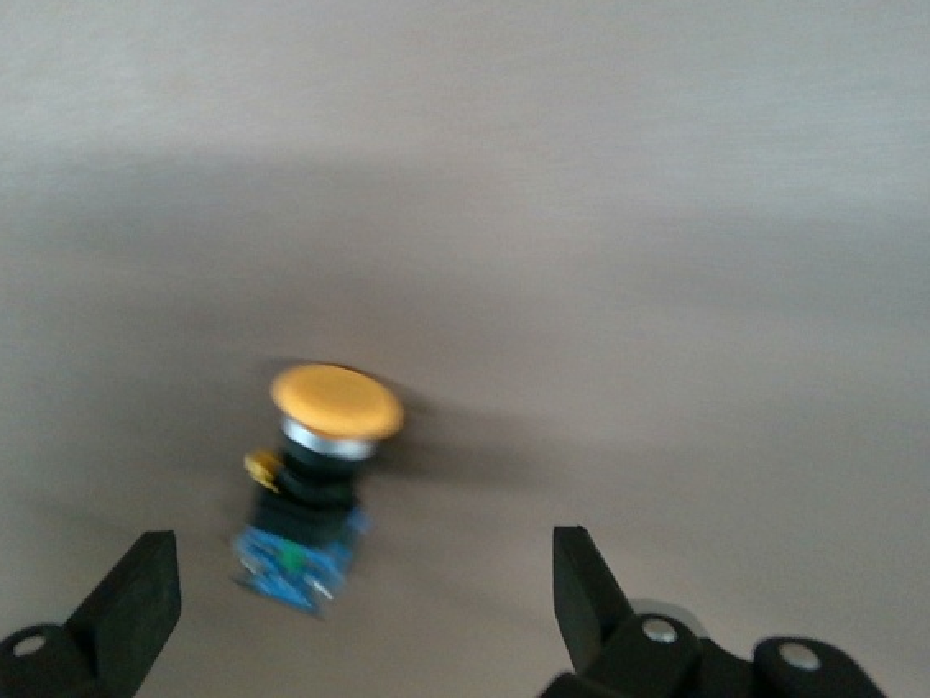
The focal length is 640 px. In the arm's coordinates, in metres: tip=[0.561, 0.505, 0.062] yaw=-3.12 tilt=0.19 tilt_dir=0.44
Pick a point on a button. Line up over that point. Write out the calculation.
Button: at (319, 482)
Going straight down, the gripper lands at: (405, 444)
Offset right in the picture ≈ -0.025 m
Offset up in the picture ≈ -0.005 m
Picture right, in the arm's axes = (cos(yaw), sin(yaw)) = (cos(-3.12), sin(-3.12)) = (-1.000, -0.022)
Picture up, in the arm's axes = (-sin(yaw), cos(yaw)) = (0.022, -1.000)
Move = offset right × picture right + offset up × picture up = -0.025 × (-1.000, -0.022) + (-0.005) × (0.022, -1.000) = (0.025, 0.006) m
Target = tip + move = (0.561, 0.505) + (0.025, 0.006) = (0.586, 0.511) m
Length of the move = √(0.025² + 0.006²) = 0.026 m
Lined up to begin with (within 0.02 m)? 0.026 ≥ 0.02, so no
